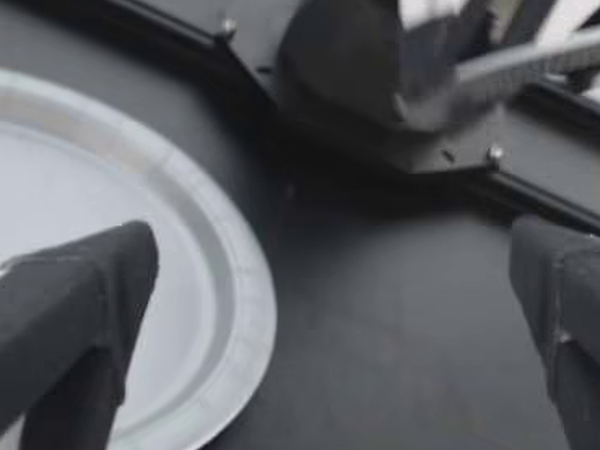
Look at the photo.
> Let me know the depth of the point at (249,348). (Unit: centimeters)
47.8 centimeters
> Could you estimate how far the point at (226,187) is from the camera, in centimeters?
57.1 centimeters
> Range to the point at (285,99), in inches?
24.2 inches
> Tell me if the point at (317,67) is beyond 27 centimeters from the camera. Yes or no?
yes
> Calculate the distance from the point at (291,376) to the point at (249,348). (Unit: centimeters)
2.5 centimeters
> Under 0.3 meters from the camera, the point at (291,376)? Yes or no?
no
